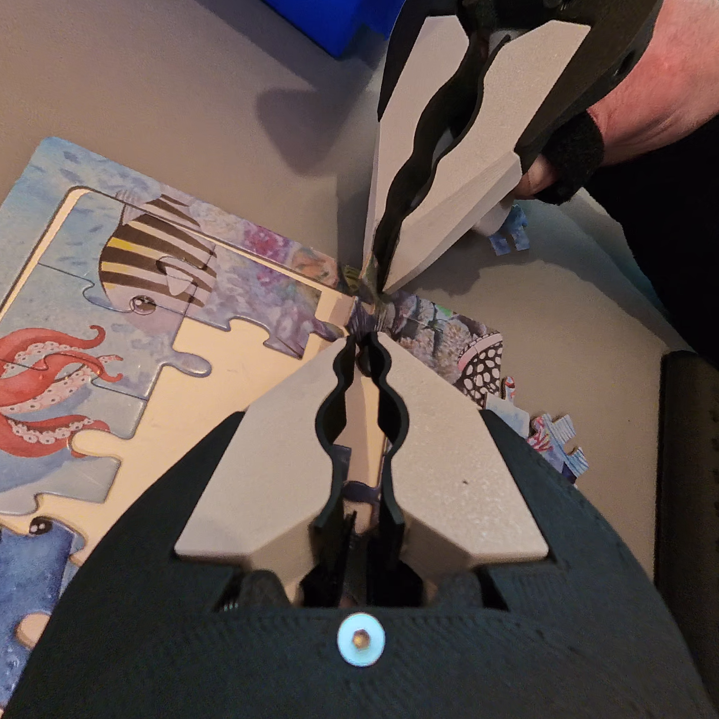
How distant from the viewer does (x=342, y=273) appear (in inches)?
7.09

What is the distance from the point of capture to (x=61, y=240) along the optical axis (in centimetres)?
13.5

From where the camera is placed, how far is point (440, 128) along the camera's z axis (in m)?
0.156

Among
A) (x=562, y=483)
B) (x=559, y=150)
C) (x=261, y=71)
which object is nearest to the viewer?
(x=562, y=483)

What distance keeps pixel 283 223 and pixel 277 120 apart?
0.185 ft

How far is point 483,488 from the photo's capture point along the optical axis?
2.88 inches

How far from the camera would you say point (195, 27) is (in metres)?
0.185

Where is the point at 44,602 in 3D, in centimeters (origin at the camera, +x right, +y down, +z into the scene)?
(-9.0, 7.0, 10.6)

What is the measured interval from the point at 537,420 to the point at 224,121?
0.701 feet

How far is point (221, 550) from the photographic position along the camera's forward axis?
0.062 meters

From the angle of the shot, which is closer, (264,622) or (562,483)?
(264,622)

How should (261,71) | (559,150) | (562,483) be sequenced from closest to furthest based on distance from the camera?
(562,483), (559,150), (261,71)

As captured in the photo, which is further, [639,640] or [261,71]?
[261,71]

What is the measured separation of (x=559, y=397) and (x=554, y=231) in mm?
120

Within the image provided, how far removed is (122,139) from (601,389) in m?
0.282

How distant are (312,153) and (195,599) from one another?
19.4cm

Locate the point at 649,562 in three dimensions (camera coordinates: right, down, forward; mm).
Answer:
(172, 120, 214)

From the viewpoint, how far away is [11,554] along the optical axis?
0.348ft

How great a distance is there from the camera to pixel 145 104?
16.3 centimetres

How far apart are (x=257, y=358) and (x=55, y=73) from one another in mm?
131

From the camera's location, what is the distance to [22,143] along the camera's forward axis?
0.139 meters

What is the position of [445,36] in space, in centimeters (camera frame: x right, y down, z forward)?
(3.2, -11.9, 14.7)
